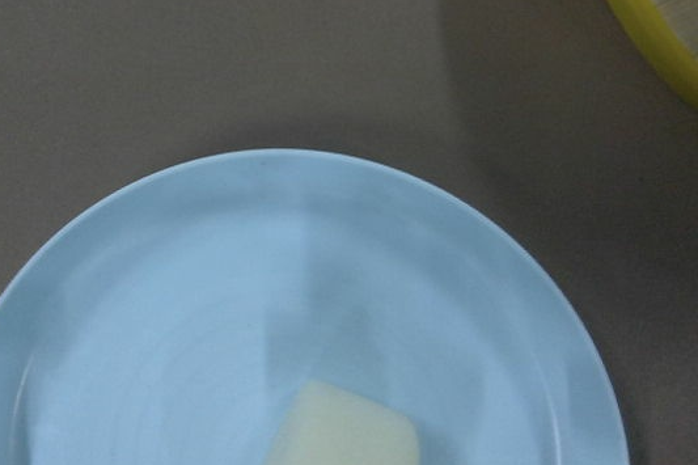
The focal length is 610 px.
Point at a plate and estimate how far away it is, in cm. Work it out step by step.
Location: (152, 345)
Endpoints: (285, 149), (285, 411)
Span in the image = 411 - 149 = 262 px
Actual span ≈ 7.8 cm
Distance from the camera = focal length × actual span / span in the image = 610 × 7.8 / 262 = 18.2 cm
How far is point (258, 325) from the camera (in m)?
0.182
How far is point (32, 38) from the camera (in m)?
0.193
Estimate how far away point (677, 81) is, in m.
0.176
